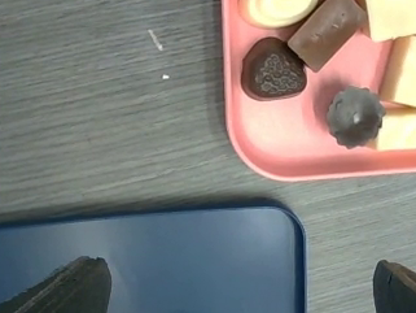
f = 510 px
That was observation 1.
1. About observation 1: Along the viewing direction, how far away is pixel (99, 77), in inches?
10.0 inches
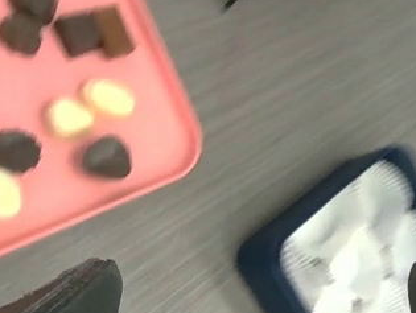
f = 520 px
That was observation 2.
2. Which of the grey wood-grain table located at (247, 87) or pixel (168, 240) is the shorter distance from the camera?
pixel (168, 240)
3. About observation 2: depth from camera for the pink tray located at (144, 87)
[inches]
16.1 inches
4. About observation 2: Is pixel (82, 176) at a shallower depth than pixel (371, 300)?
yes
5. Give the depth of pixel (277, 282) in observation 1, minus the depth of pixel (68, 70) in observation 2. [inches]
-3.7 inches
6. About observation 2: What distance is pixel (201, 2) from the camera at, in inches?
17.9 inches
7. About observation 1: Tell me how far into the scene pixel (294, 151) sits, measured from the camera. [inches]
10.7 inches
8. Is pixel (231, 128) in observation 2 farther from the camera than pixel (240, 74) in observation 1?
yes
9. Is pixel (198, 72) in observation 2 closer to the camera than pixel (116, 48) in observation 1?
no
